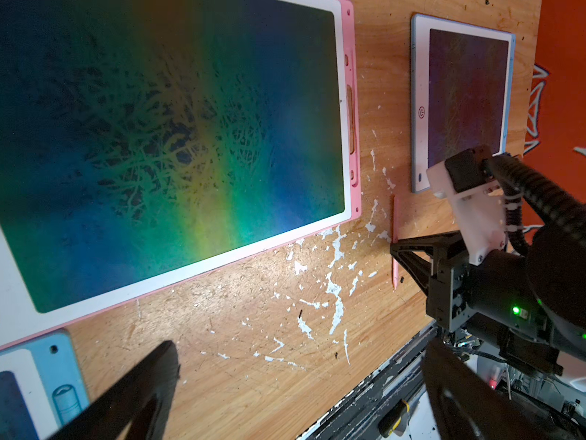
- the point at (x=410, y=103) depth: 28.5 centimeters
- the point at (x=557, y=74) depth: 49.5 centimeters
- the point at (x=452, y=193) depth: 22.2 centimeters
